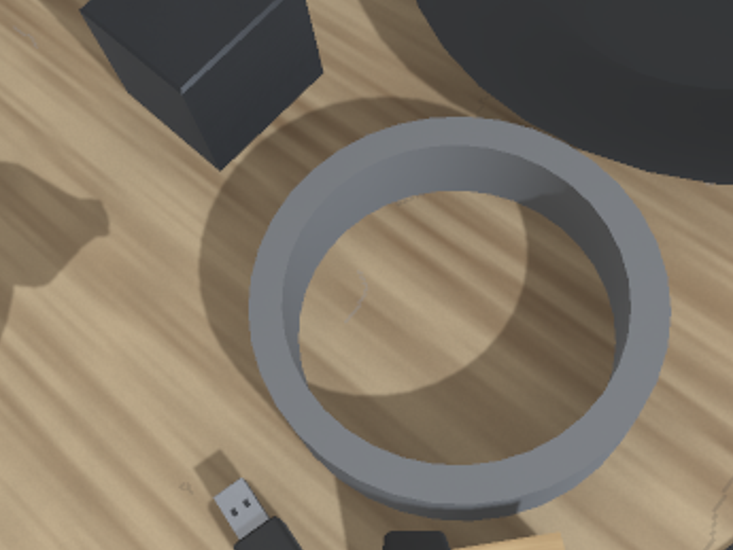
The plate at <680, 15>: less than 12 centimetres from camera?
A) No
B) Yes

A)

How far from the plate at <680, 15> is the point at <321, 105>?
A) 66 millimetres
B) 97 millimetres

B)

